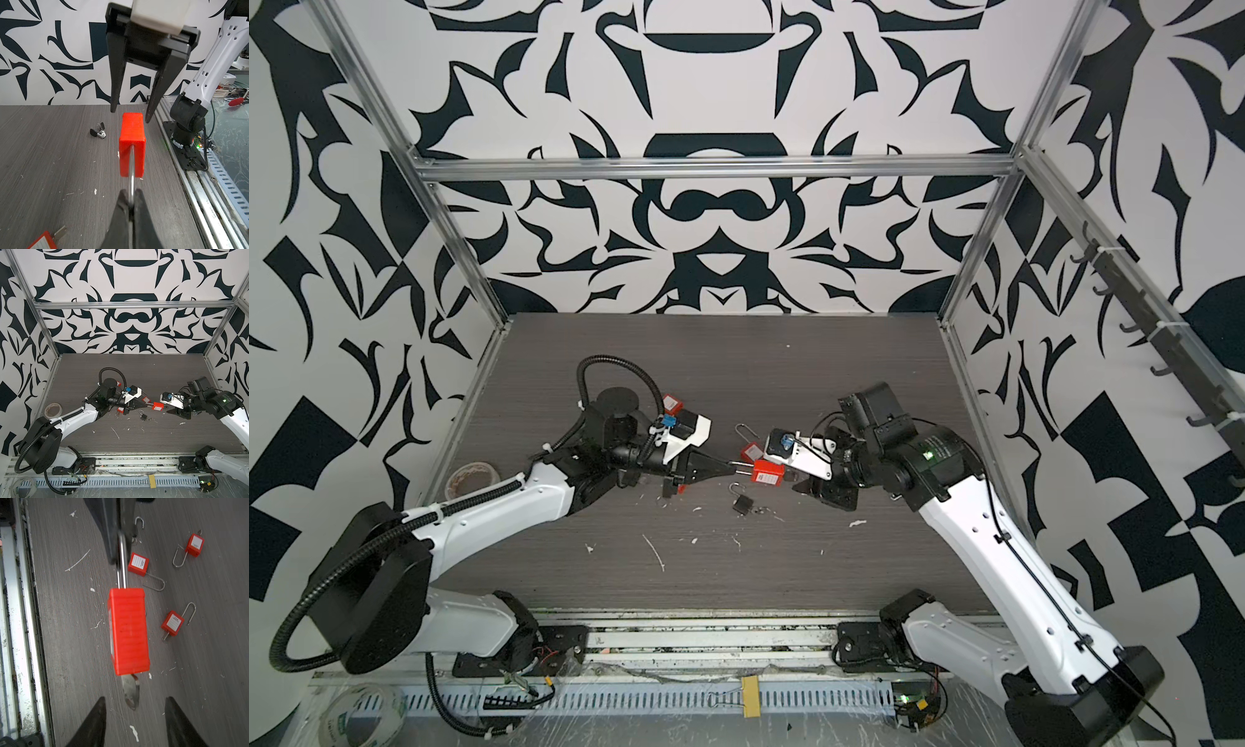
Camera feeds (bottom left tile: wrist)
Prompt: Fingertips to the metal rail at column 11, row 606: how far? Round it. Reply in plain English.
Response: Measured from the fingertips, the metal rail at column 11, row 606 is 34 cm away.

